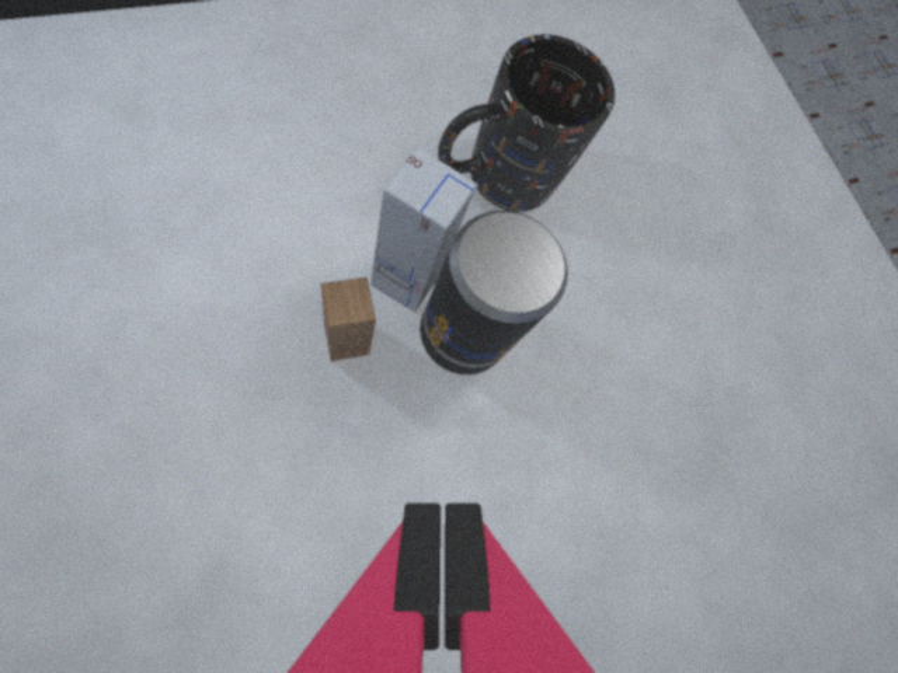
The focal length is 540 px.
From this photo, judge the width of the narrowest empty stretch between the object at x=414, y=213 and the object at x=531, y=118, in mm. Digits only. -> 59
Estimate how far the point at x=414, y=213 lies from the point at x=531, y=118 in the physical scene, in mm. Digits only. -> 118
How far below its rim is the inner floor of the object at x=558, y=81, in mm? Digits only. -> 98
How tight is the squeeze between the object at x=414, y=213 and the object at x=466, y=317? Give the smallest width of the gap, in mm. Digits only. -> 5
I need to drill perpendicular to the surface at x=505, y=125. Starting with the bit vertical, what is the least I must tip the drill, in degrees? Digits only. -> 89
